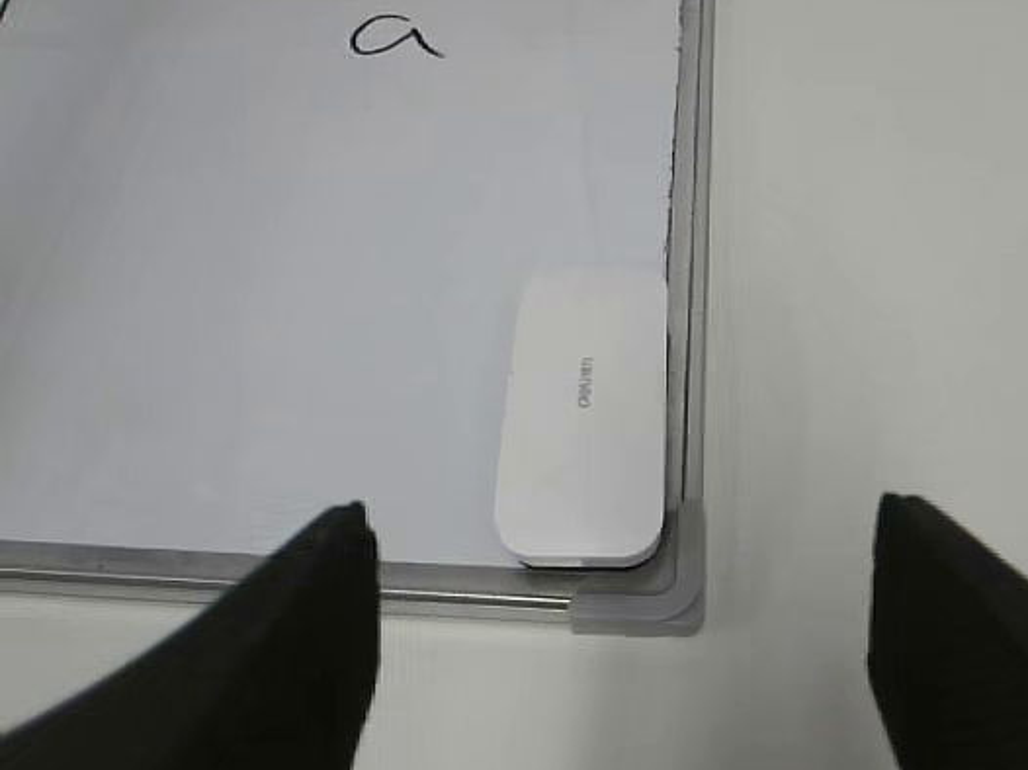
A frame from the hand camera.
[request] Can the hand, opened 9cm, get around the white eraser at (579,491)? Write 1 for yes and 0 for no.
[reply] 1
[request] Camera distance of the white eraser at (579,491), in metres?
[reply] It's 0.346m away.
